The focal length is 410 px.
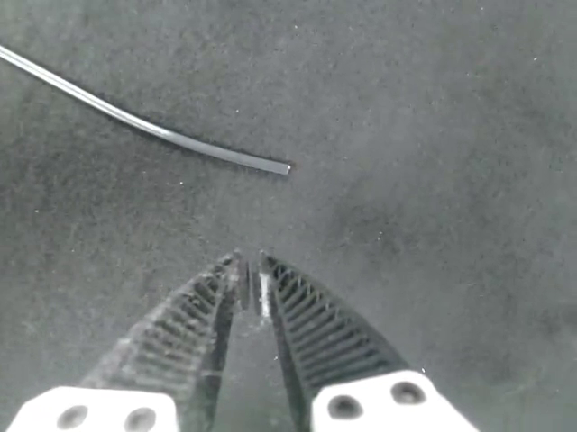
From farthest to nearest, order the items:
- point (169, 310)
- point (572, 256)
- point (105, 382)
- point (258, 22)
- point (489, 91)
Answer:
point (572, 256) > point (489, 91) > point (258, 22) > point (169, 310) > point (105, 382)

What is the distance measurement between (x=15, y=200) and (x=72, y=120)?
40 millimetres

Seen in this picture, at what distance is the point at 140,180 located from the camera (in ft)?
0.57

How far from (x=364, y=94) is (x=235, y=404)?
0.16 metres

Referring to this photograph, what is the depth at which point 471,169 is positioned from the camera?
0.648 ft

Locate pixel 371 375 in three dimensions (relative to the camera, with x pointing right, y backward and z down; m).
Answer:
(0.018, -0.084, 0.034)

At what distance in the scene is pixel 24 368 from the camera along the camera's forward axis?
18.0 cm

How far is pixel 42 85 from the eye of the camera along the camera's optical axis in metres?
0.16

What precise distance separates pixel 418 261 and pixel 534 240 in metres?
0.06

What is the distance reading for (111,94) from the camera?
0.542 feet

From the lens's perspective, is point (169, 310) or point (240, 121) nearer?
point (169, 310)

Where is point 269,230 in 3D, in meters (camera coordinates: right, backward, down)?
(-0.006, -0.186, 0.009)

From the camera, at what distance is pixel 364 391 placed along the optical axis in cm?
7.6

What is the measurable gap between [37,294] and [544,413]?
0.27 m

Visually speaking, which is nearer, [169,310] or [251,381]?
[169,310]

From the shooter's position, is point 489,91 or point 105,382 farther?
point 489,91

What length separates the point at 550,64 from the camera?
19.5 centimetres

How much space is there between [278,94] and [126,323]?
121 mm

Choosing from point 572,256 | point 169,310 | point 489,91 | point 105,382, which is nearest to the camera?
point 105,382

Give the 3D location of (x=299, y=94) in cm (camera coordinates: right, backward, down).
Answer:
(0.7, -17.7, -5.0)

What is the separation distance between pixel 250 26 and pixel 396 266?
0.420 feet

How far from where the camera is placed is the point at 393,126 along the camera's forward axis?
0.19 metres

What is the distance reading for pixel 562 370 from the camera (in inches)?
9.07
